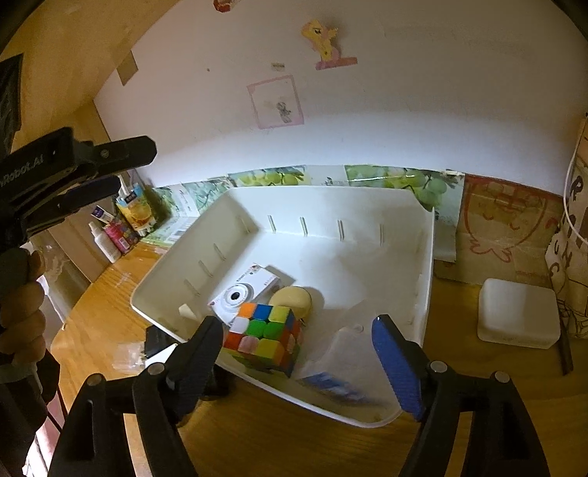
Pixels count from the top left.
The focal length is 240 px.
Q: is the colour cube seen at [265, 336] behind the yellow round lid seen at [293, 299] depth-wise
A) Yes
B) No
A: B) No
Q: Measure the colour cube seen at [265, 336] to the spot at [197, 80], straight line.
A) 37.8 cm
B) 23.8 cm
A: A) 37.8 cm
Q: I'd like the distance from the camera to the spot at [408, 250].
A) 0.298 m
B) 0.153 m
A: A) 0.298 m
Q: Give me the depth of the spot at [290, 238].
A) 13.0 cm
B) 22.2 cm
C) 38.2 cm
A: C) 38.2 cm
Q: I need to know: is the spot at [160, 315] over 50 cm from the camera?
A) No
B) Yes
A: A) No
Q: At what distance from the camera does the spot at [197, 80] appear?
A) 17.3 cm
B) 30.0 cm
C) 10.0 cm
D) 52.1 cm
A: B) 30.0 cm
